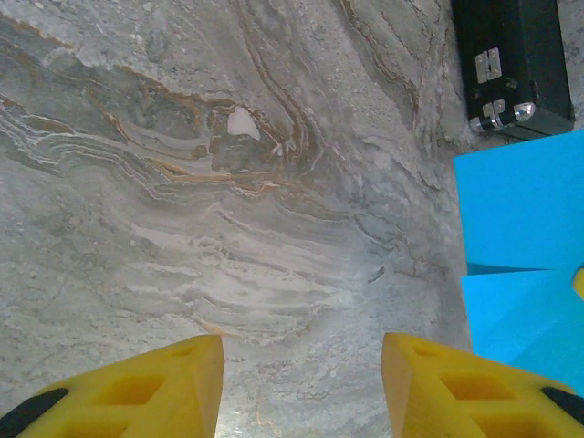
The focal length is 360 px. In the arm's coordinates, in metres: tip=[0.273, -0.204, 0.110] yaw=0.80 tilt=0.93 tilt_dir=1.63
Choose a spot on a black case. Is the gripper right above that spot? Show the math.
Black case: pixel (509, 38)
Going straight down, the gripper lands at: (161, 325)
Offset right in the image ≈ 0.317 m
Offset up in the image ≈ 0.269 m
Image right, in the arm's axes = (cos(yaw), sin(yaw)) = (cos(0.80), sin(0.80)) = (0.697, 0.717)
Image up, in the arm's axes = (-sin(yaw), cos(yaw)) = (-0.717, 0.697)
Move = offset right × image right + offset up × image up = 0.317 × (0.697, 0.717) + 0.269 × (-0.717, 0.697) = (0.028, 0.415) m
Goal = tip + move = (0.273, -0.204) + (0.028, 0.415) = (0.301, 0.211) m
Length of the move = √(0.028² + 0.415²) = 0.416 m
Lined up (within 0.02 m)? 0.416 ≥ 0.02, so no
